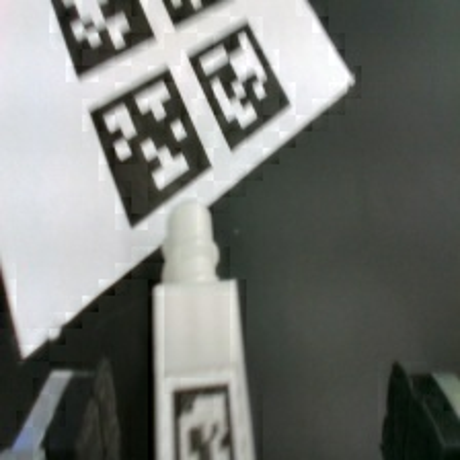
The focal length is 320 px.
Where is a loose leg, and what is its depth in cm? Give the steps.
Location: (200, 350)
Edge pixels: (152, 331), (240, 330)
Size in the image = sqrt((240 - 152)^2 + (331 - 330)^2) = 88 px
Physical size: about 3.1 cm
Distance = focal length * physical size / size in the image = 320 * 3.1 / 88 = 11.3 cm
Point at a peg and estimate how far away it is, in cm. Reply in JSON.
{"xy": [189, 243], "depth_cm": 13.0}
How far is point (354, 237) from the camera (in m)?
0.18
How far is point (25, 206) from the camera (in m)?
0.15
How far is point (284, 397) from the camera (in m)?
0.14
